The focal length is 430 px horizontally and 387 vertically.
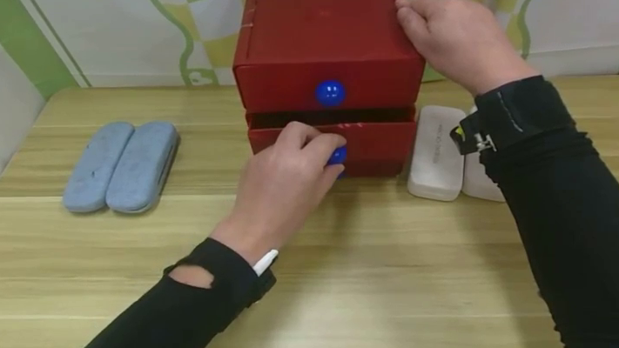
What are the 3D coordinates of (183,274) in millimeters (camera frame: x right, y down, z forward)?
(-104, 92, 365)

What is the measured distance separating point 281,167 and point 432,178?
0.226m

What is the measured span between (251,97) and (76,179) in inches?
11.37

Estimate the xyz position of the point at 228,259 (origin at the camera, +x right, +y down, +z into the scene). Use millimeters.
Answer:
(-69, 80, 374)

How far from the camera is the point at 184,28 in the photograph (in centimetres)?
58.8

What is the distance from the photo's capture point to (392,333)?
17.96 inches

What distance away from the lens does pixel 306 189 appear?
0.394m

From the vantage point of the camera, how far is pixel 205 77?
2.283 ft

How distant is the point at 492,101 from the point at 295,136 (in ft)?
0.585

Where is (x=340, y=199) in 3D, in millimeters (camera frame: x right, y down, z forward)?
(41, 36, 563)

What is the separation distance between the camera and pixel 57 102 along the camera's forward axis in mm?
703

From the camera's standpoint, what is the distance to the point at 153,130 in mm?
611

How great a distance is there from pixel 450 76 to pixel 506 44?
0.057 m

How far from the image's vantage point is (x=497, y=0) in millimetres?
587

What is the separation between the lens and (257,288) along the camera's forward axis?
40.0cm

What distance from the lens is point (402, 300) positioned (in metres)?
0.476
